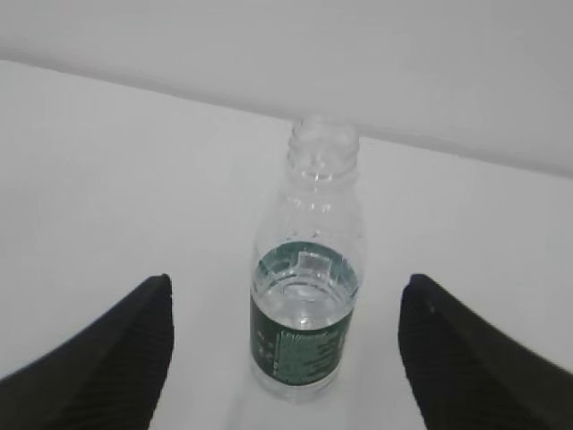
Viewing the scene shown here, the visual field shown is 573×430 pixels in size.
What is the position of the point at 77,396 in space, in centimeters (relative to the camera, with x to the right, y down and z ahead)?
(-3.2, 3.0, 6.7)

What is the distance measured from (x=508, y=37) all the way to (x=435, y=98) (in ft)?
0.29

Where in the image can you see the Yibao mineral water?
[307, 313]

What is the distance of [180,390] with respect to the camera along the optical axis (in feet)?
0.88

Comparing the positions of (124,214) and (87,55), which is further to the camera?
(87,55)

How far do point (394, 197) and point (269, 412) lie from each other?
231mm

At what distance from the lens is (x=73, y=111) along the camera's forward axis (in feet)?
1.67

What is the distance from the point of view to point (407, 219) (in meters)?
0.40

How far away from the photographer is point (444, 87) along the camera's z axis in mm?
474

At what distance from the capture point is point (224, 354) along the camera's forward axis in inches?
11.38

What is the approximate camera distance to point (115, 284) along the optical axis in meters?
0.33

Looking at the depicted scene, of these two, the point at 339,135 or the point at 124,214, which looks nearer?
the point at 124,214

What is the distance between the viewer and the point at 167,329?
113 mm

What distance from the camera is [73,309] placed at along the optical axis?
0.31m

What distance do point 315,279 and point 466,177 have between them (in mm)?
294

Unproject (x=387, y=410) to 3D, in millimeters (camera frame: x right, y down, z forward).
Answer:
(59, 127, 266)

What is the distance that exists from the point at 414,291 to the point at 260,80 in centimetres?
46.2

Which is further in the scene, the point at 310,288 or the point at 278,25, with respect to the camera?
the point at 278,25
